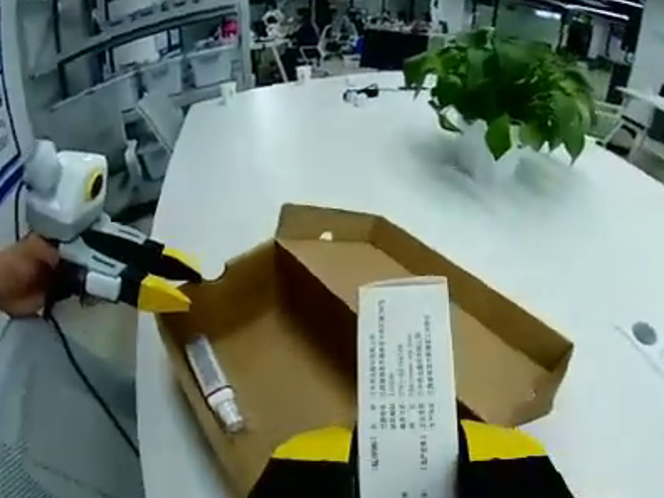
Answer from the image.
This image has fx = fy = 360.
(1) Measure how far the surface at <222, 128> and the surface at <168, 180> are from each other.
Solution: 35.2 cm
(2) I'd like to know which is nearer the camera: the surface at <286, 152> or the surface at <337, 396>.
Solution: the surface at <337, 396>
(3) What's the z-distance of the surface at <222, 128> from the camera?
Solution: 106.2 cm
